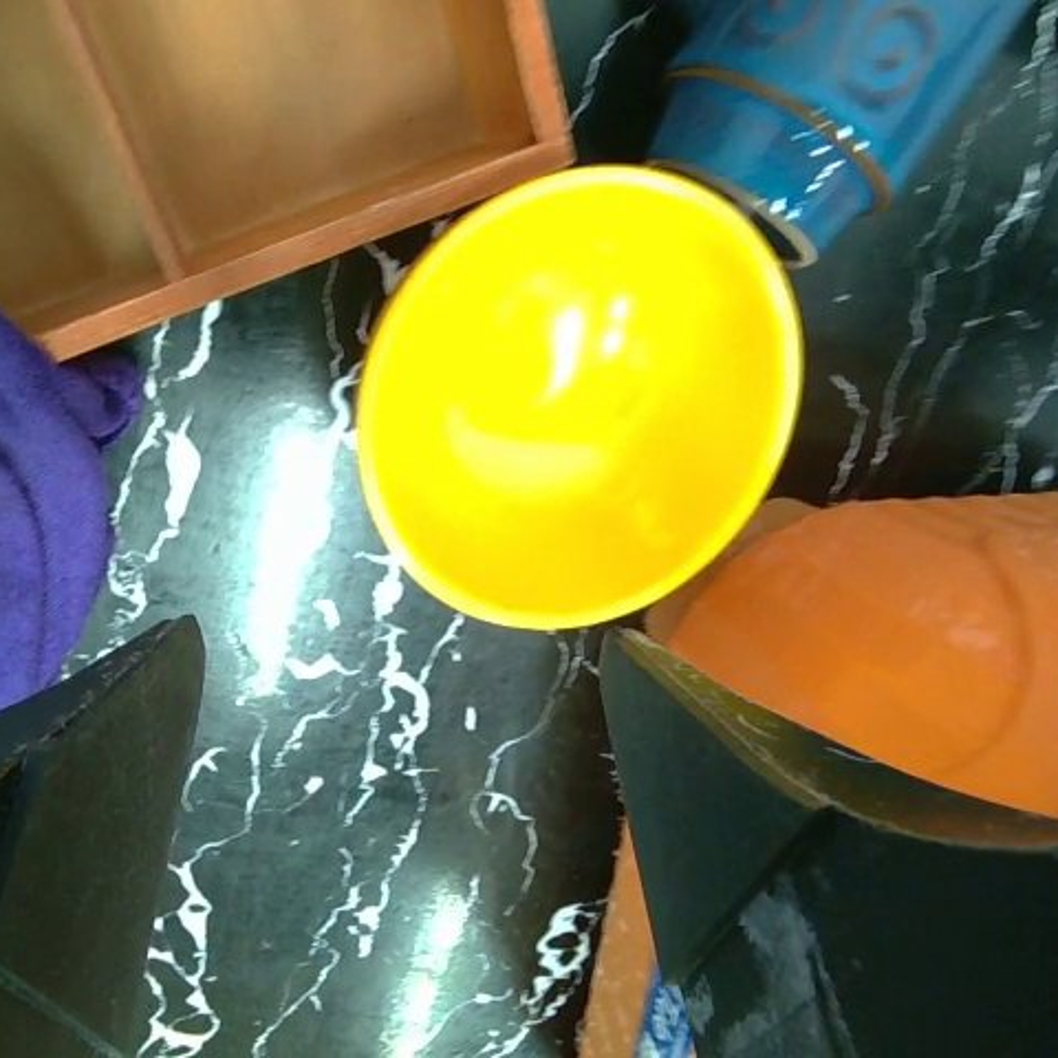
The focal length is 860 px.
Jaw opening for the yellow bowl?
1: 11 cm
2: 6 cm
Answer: 1
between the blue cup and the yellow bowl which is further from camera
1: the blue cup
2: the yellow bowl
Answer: 2
